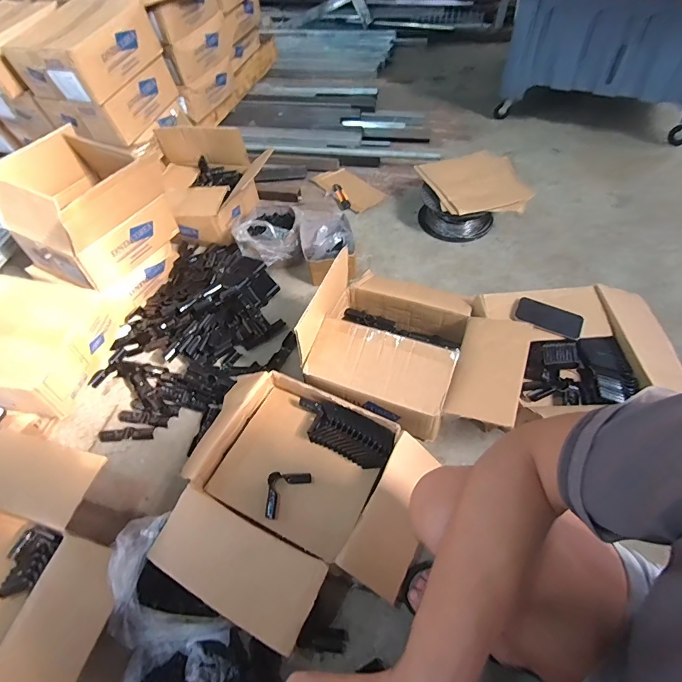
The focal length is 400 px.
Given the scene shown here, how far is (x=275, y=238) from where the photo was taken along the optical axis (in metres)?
1.19

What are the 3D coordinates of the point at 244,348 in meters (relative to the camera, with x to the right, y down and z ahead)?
(-0.259, 0.021, 1.076)

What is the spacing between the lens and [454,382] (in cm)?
81.4

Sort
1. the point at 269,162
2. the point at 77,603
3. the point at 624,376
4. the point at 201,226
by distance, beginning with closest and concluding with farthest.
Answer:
1. the point at 77,603
2. the point at 624,376
3. the point at 201,226
4. the point at 269,162

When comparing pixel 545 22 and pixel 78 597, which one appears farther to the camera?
pixel 545 22

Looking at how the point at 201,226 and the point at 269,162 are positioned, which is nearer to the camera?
the point at 201,226

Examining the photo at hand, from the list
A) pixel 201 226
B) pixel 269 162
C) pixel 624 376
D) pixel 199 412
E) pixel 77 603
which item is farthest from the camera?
pixel 269 162

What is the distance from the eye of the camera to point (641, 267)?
1.18 m

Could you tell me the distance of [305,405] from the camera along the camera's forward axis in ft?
2.89

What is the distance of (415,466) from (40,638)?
638 millimetres

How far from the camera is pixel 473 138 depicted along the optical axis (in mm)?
1586

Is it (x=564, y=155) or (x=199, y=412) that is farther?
(x=564, y=155)

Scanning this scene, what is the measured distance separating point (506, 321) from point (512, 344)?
0.274 feet

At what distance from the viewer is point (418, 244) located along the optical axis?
1.29 meters

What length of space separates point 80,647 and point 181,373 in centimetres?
56.9

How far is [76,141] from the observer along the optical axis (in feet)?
3.71

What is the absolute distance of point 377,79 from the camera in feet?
6.49

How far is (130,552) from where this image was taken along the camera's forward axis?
70.8 centimetres

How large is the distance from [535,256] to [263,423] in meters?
0.97

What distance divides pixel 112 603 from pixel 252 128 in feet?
5.17

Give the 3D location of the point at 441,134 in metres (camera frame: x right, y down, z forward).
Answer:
(0.412, -0.841, 1.639)

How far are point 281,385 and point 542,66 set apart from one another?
150.1cm

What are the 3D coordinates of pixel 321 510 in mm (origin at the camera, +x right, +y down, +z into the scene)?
(-36, 315, 749)
